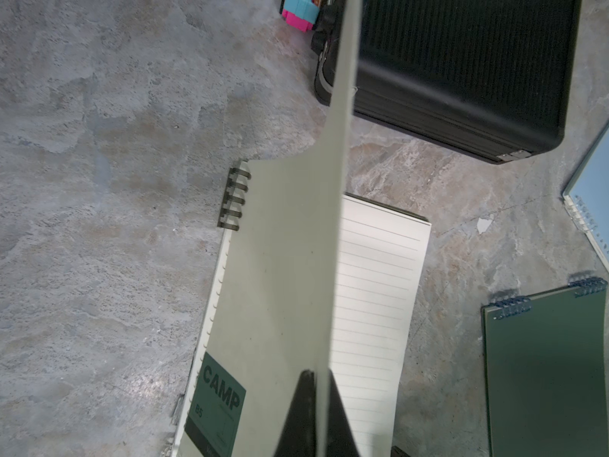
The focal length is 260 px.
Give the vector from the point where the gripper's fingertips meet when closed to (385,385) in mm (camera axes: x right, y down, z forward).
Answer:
(72, 86, 141)

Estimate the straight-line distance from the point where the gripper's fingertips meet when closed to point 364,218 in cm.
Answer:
15.6

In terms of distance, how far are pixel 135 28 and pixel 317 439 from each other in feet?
0.851

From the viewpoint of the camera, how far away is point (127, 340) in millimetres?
190

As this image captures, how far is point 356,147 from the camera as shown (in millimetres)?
230

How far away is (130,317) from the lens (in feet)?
0.623

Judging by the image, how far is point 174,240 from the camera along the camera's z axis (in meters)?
0.196

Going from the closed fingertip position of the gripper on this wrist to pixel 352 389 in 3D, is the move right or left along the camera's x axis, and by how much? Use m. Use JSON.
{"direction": "right", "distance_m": 0.039}

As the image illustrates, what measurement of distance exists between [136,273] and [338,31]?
0.210 metres

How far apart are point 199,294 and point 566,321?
1.320 ft

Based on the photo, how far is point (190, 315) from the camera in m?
0.198

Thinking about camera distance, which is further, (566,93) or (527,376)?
(527,376)

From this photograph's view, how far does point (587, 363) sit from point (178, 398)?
455 mm

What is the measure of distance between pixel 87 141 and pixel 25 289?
0.331ft

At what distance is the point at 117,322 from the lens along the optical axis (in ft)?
0.618

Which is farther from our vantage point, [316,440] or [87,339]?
[87,339]

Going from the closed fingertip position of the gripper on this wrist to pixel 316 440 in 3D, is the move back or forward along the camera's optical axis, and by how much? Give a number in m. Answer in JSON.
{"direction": "back", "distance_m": 0.029}

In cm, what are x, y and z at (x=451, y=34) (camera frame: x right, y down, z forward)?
(10.5, -12.9, 17.9)

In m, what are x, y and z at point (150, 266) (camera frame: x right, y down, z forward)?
(-0.112, 0.026, 0.193)

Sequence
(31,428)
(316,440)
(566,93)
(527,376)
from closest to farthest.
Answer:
(316,440) < (31,428) < (566,93) < (527,376)

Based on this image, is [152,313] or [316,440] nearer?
[316,440]

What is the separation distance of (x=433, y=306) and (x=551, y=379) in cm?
18.7

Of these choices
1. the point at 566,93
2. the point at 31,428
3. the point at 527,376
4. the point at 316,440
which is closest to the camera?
the point at 316,440

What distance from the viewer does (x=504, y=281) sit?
268 mm

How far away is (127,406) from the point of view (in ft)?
0.623

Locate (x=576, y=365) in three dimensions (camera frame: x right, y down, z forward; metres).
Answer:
(0.328, 0.155, 0.290)

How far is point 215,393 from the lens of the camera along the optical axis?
0.619 feet
